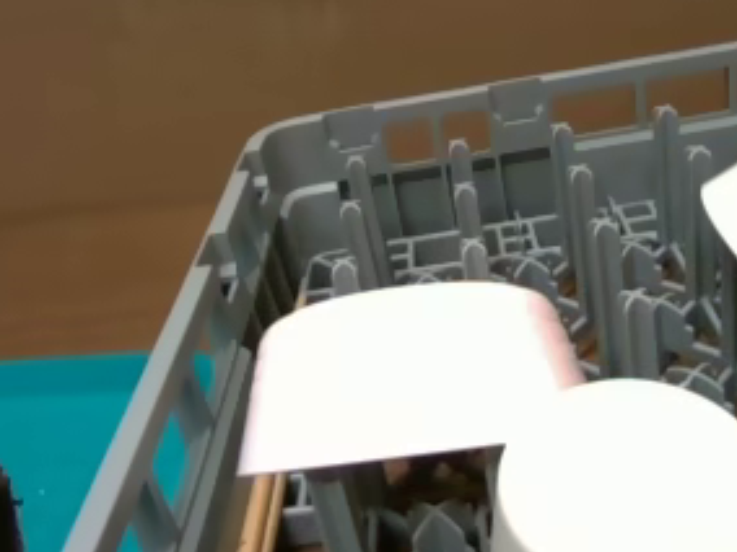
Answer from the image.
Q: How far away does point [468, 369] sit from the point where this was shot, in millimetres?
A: 240 mm.
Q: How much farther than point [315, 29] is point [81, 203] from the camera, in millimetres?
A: 105 mm.
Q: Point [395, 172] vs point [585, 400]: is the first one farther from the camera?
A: Yes.
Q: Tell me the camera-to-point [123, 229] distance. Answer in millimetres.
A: 644 mm.
